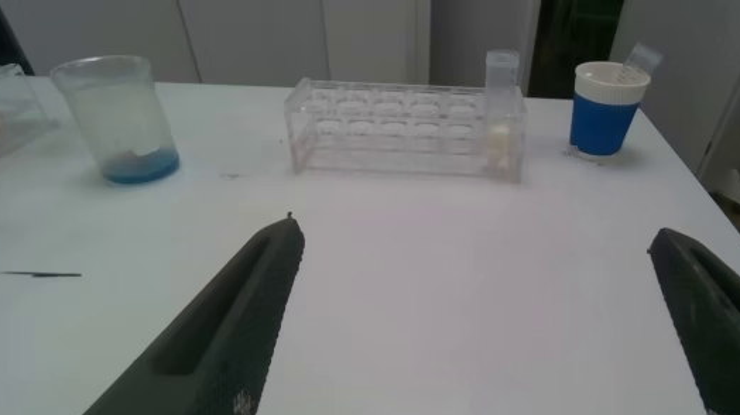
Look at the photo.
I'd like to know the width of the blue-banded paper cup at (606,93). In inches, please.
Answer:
2.5 inches
